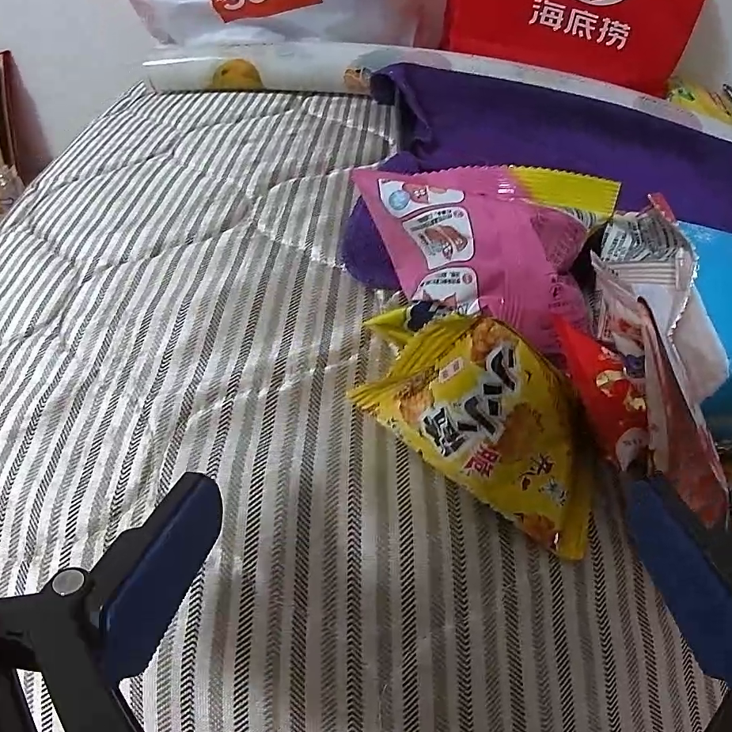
**Question:** check: width of the yellow packet near x=471, y=397 < 3 inches? Write 1 for yes and 0 for no.
**Answer:** 1

**Question:** Estimate, in the real 3D scene, the distance from the purple cloth near x=462, y=119 to the striped bed cover near x=369, y=644. I need it in inches. Round it. Leave out the unit.
**Answer:** 13

**Question:** Q: distance between the yellow packet near x=471, y=397 and the pink packet near x=466, y=251 (inches)? Round it. Leave out the unit.
**Answer:** 2

